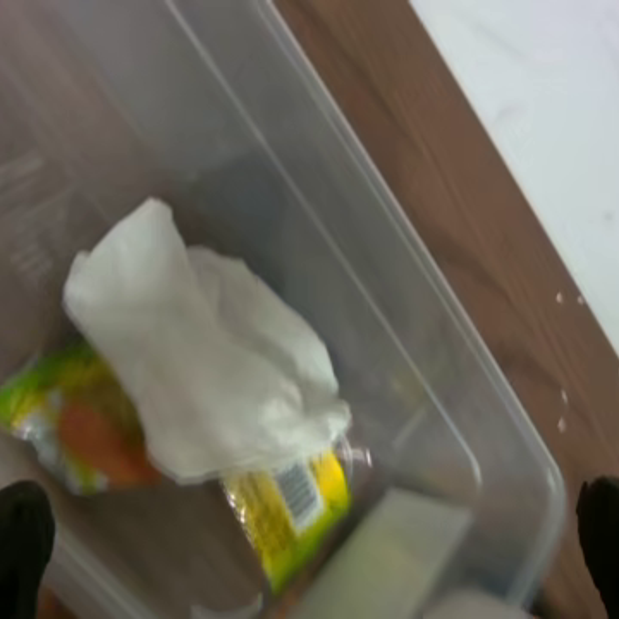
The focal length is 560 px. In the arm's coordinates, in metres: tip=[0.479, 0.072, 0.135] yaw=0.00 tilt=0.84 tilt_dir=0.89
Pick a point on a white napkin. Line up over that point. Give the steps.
White napkin: at (215, 355)
Spot straight below the gripper: (118, 454)
Gap right in the picture ~ 0.029 m
Gap up in the picture ~ 0.035 m
Picture right, in the arm's axes = (cos(yaw), sin(yaw)) = (cos(0.00), sin(0.00)) = (1.000, 0.000)
Picture up, in the arm's axes = (-sin(yaw), cos(yaw)) = (0.000, 1.000)
Move = gap right * picture right + gap up * picture up = 0.029 * (1.000, 0.000) + 0.035 * (0.000, 1.000) = (0.029, 0.035) m
Goal = tip + move = (0.479, 0.072) + (0.029, 0.035) = (0.508, 0.107) m
Length of the move = sqrt(0.029**2 + 0.035**2) = 0.045 m
Lined up before the move (within 0.02 m)? 0.045 >= 0.02, so no
